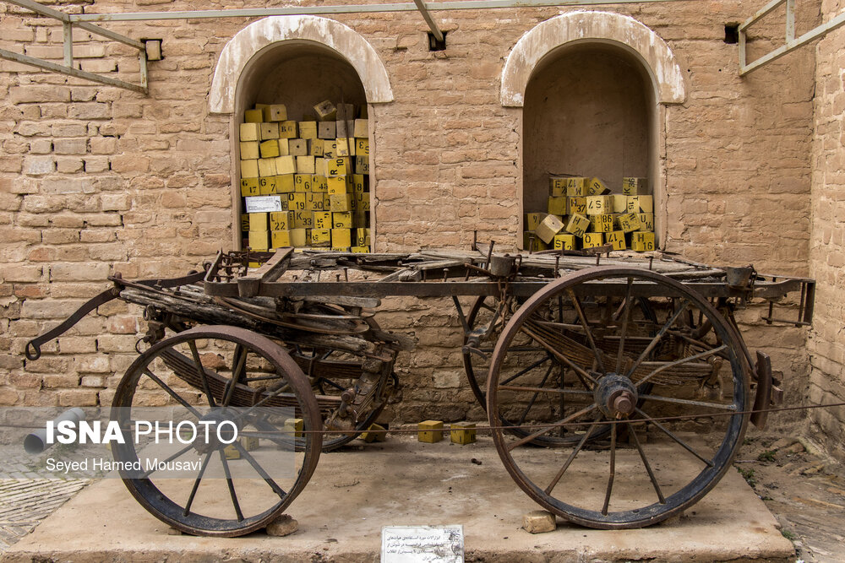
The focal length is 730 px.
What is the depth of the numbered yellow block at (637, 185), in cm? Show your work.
Edges: (622, 186), (648, 186)
Actual size ≈ 21.4 cm
Apparent size = 648 - 622 = 26 px
Depth = focal length × actual size / apparent size = 730 × 21.4 / 26 = 600.8 cm
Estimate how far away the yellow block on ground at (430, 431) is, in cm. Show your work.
Edges: (417, 431), (443, 431)
Actual size ≈ 18.6 cm
Apparent size = 443 - 417 = 26 px
Depth = focal length × actual size / apparent size = 730 × 18.6 / 26 = 522.2 cm
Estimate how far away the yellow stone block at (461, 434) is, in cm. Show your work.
Edges: (450, 433), (476, 433)
Actual size ≈ 19.2 cm
Apparent size = 476 - 450 = 26 px
Depth = focal length × actual size / apparent size = 730 × 19.2 / 26 = 539.1 cm
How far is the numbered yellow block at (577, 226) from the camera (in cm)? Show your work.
Edges: (585, 215), (576, 236)
Actual size ≈ 18.5 cm
Apparent size = √((585 - 576)² + (236 - 215)²) = 23 px
Depth = focal length × actual size / apparent size = 730 × 18.5 / 23 = 587.2 cm
